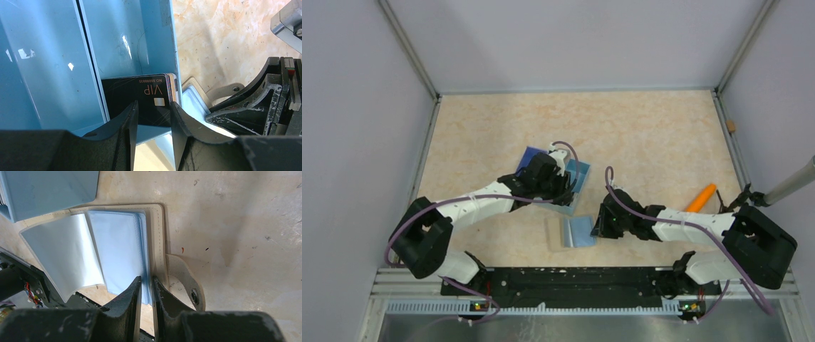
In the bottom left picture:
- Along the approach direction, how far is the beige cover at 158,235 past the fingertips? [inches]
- Approx. 0.5 inches.
